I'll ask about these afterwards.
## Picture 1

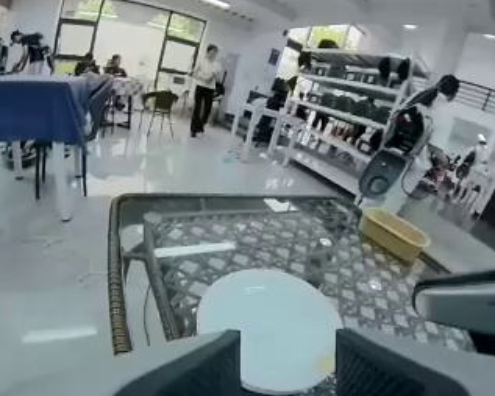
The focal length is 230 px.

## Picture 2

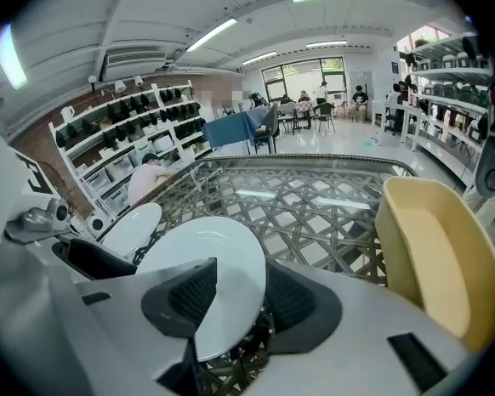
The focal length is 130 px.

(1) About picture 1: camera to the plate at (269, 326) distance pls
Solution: 0.235 m
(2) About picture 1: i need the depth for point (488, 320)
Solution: 0.092 m
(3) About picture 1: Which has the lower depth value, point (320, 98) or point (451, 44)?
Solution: point (451, 44)
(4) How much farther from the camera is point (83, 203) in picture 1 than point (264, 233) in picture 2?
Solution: 1.392 m
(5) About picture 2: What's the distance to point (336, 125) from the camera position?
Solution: 3.020 m
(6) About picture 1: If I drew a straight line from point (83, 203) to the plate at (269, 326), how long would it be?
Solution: 1.776 m
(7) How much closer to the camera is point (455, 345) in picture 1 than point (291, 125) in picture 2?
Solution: 3.122 m
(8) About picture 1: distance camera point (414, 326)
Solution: 0.270 m
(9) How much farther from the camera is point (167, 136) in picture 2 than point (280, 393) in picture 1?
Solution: 2.022 m
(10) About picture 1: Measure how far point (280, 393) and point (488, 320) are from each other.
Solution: 0.170 m
